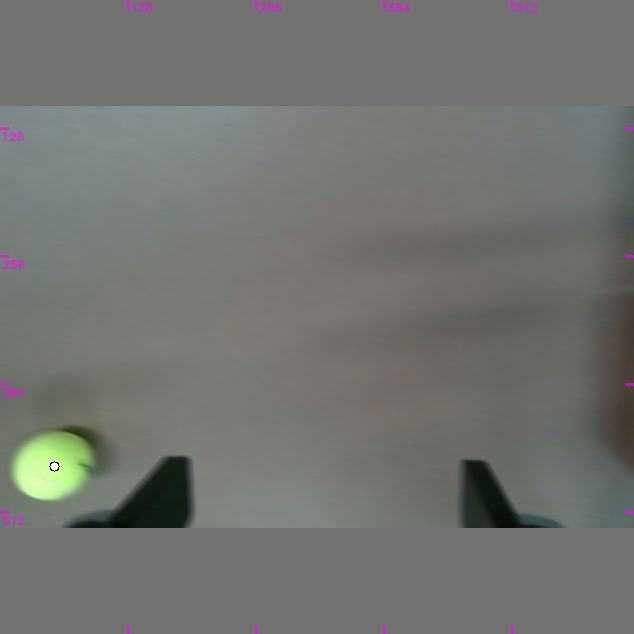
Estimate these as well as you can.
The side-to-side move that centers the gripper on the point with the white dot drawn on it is 11 inches left.
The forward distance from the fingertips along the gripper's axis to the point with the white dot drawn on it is 10 inches.
